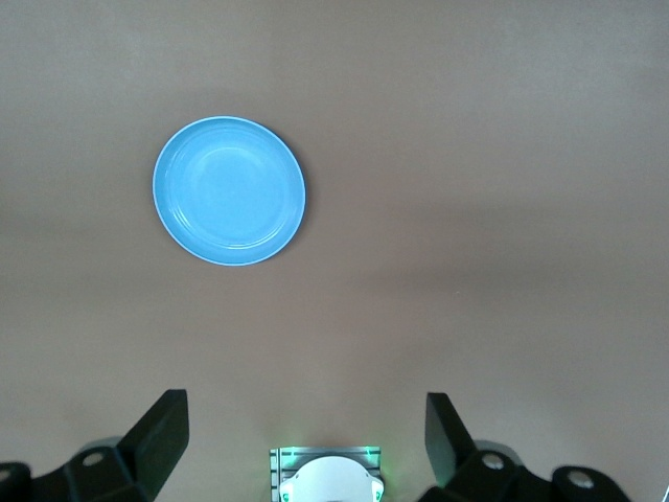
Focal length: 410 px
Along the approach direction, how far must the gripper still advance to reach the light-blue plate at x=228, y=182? 15.7 inches or so.
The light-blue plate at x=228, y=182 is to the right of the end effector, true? no
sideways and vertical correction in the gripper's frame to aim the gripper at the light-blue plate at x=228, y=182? It's 5.2 inches left and 4.3 inches up.
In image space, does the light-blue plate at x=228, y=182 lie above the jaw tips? Yes.
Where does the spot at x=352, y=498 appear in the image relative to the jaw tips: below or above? The spot at x=352, y=498 appears below the jaw tips in the image.
